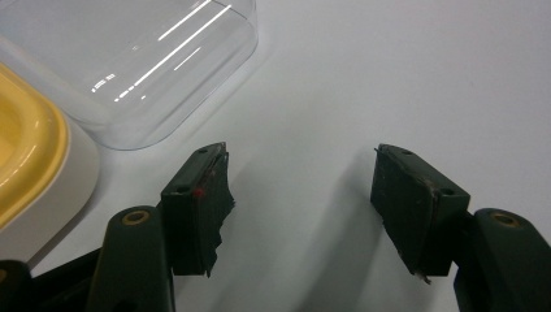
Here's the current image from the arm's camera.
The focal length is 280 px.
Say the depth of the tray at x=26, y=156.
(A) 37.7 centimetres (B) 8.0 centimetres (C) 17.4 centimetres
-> (B) 8.0 centimetres
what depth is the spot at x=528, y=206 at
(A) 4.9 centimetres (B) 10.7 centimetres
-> (B) 10.7 centimetres
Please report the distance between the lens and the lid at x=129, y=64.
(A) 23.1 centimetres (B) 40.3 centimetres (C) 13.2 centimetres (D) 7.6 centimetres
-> (C) 13.2 centimetres
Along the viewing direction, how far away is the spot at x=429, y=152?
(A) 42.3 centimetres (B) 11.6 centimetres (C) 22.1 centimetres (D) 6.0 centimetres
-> (B) 11.6 centimetres
